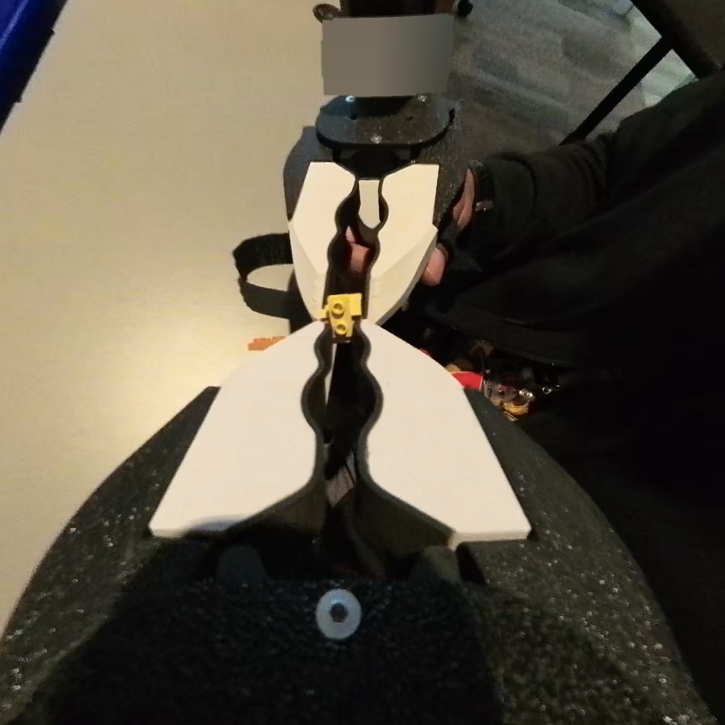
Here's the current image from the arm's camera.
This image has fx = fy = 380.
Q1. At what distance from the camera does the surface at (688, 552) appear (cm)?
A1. 19.4

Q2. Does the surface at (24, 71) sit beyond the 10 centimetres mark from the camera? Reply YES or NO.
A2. YES

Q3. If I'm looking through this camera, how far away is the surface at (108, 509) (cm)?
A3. 6.4

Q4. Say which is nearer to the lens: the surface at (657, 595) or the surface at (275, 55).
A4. surface at (657, 595)

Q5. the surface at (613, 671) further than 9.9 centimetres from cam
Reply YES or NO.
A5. NO

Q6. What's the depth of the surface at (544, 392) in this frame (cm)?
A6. 29.6

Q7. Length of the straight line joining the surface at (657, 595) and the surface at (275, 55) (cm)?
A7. 49.3

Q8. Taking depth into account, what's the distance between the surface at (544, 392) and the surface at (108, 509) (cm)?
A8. 29.4

